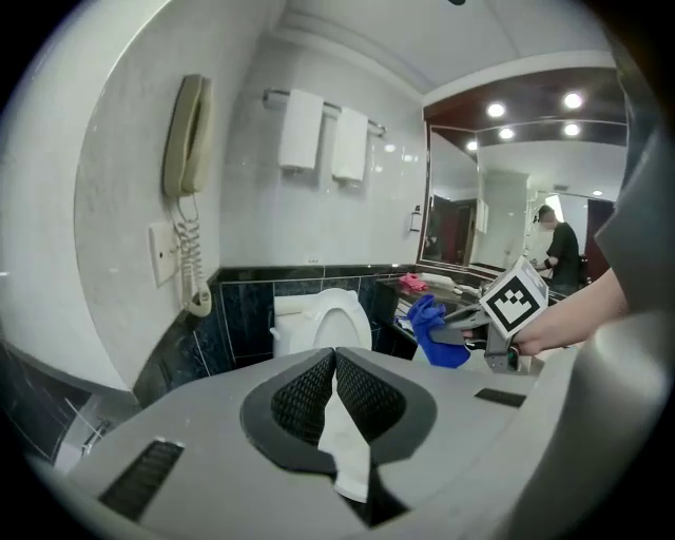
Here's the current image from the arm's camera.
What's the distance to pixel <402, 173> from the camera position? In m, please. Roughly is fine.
0.84 m
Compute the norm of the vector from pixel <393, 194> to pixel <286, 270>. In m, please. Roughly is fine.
0.72 m
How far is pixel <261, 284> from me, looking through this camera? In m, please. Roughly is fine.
0.66 m
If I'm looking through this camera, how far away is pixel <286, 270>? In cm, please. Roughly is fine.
69 cm
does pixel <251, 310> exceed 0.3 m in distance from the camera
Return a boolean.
True
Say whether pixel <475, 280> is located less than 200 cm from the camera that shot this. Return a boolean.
True
